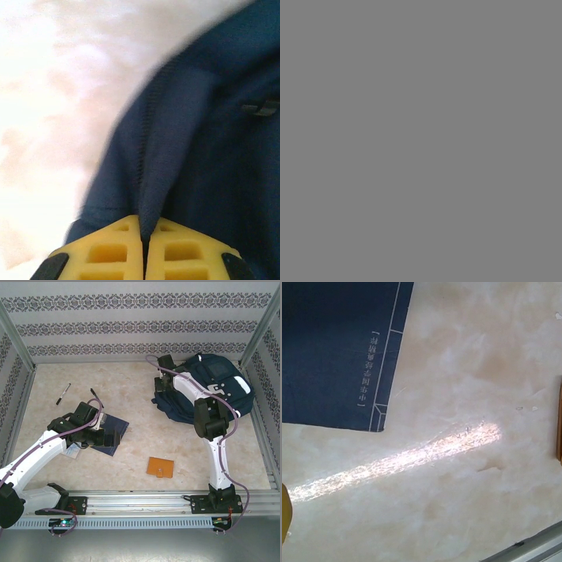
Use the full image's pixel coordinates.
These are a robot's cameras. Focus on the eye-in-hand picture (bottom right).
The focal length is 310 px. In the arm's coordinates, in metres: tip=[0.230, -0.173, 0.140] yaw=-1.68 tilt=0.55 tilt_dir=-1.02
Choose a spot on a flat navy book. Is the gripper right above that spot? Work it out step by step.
Flat navy book: pixel (313, 298)
Going straight down, the gripper lands at: (362, 418)
Gap right in the picture ≈ -0.027 m
Gap up in the picture ≈ 0.073 m
Picture right, in the arm's axes = (cos(yaw), sin(yaw)) = (cos(-1.68), sin(-1.68)) = (-0.109, -0.994)
Picture up, in the arm's axes = (-sin(yaw), cos(yaw)) = (0.994, -0.109)
Move = gap right · picture right + gap up · picture up = -0.027 · (-0.109, -0.994) + 0.073 · (0.994, -0.109) = (0.076, 0.019) m
New position = tip + move = (0.230, -0.173) + (0.076, 0.019) = (0.306, -0.154) m
Distance to move = √(0.076² + 0.019²) = 0.078 m
Lined up (within 0.02 m)? 0.078 ≥ 0.02, so no
